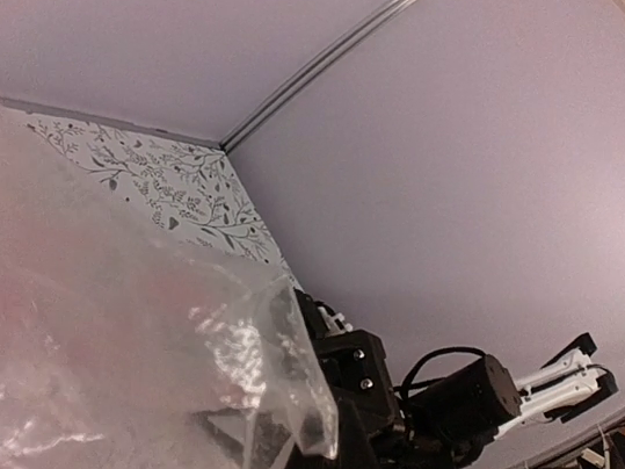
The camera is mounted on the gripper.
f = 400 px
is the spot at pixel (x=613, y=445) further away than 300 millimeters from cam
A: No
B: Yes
B

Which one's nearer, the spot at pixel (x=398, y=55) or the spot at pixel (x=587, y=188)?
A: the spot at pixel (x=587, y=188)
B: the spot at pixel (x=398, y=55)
A

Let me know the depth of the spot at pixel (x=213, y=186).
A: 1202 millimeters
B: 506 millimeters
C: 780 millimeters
C

